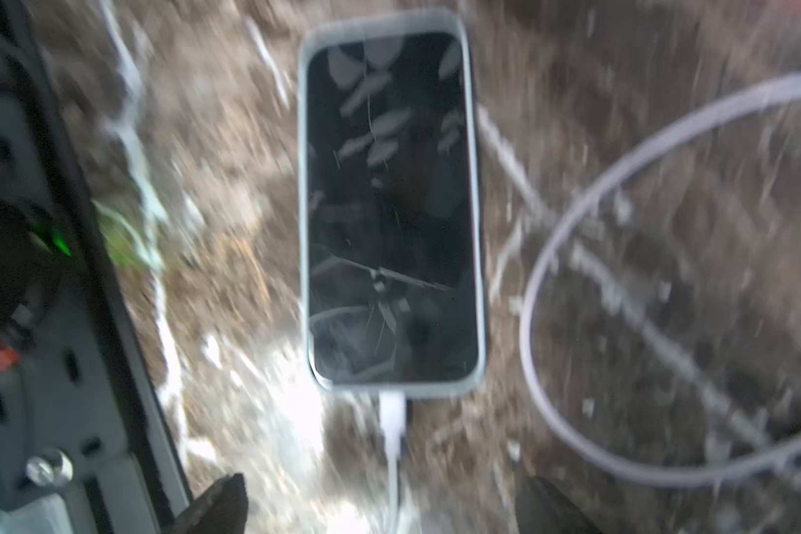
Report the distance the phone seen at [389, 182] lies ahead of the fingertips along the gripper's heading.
approx. 0.087 m
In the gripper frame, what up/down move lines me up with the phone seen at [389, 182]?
up by 0.067 m
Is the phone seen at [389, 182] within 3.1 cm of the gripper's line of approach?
no
